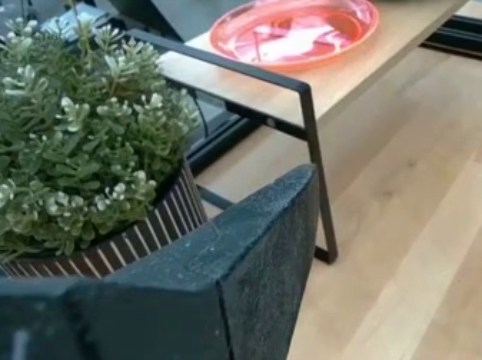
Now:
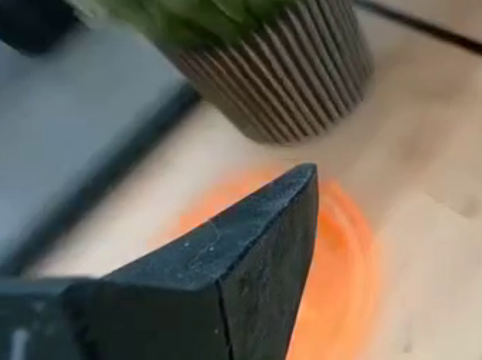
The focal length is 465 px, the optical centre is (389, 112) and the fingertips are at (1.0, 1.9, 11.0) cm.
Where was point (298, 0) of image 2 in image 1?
[142, 218]
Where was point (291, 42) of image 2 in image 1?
[130, 251]
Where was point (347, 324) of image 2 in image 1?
out of view
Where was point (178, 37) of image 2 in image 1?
[9, 250]
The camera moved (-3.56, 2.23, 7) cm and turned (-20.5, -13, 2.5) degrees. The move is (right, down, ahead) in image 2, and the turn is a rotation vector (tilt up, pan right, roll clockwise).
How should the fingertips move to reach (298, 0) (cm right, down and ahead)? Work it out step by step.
Match in image 1: (142, 218)
Lens distortion: small
With the camera's turn undone = (142, 218) rotated by (20.5, 13, -2.5) degrees = (269, 55)
Shift in y = 55 − 0 = 55 px
Pixels from centre = 55 − 112 = -57 px
Depth = (focal length × move down − pixels from centre × move ahead) / shift = (465 × 2.23 − (-57) × 7) / 55 = (1036.95 − (-399)) / 55 = 1435.95 / 55 = 26.1 cm
Right of the camera = (x − centre x) × depth / focal length = (298 − 389) × 26.1 / 465 = -5.1 cm
Down from the camera = (y − centre y) × depth / focal length = (0 − 112) × 26.1 / 465 = -6.3 cm
Offset = (right, down, depth) − fingertips = (-5.1, -6.3, 26.1) − (1.0, 1.9, 11.0) = (-6.1, -8.2, 15.1) cm
Would closing now pinch that exact spot? no
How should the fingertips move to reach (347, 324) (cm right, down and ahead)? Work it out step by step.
Match in image 1: out of view, so can't triangulate
Depth ≈ 26.9 cm
Right of the camera ≈ -2.5 cm
Down from the camera ≈ 12.4 cm
Offset = (right, down, depth) − fingertips = (-2.5, 12.4, 26.9) − (1.0, 1.9, 11.0) = (-3.5, 10.5, 15.9) cm
Would closing now pinch that exact spot? no
